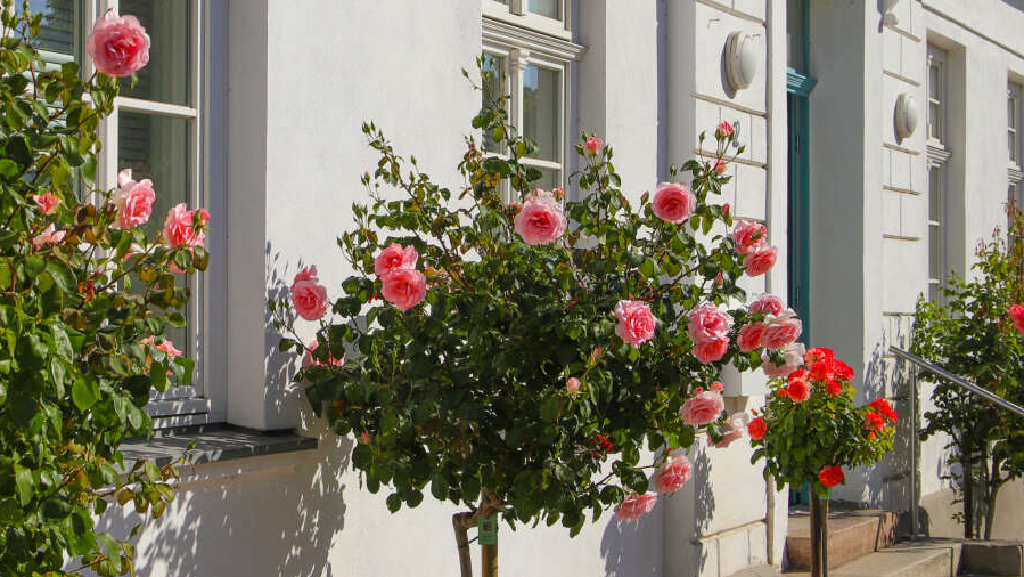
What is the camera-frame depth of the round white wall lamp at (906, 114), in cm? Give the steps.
Edge pixels: (905, 92), (905, 141)
True size parallel to the image plane ≈ 31.4 cm
Size in the image = 141 − 92 = 49 px
Focal length ≈ 1580 px
Distance from the camera = focal length × true size / size in the image = 1580 × 31.4 / 49 = 1012.5 cm
